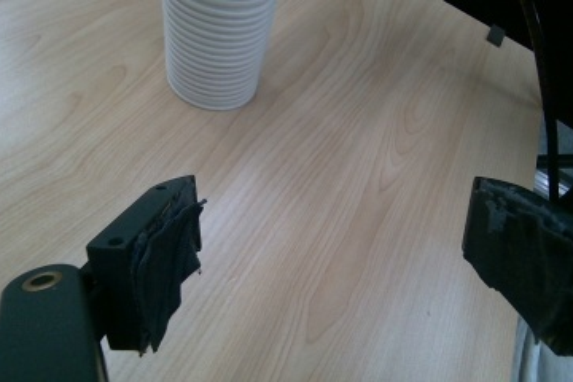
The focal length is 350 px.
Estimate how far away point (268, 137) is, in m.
0.269
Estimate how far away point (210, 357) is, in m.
0.183
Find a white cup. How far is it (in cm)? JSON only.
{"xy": [217, 29], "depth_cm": 21.0}
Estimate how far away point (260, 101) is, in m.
0.287
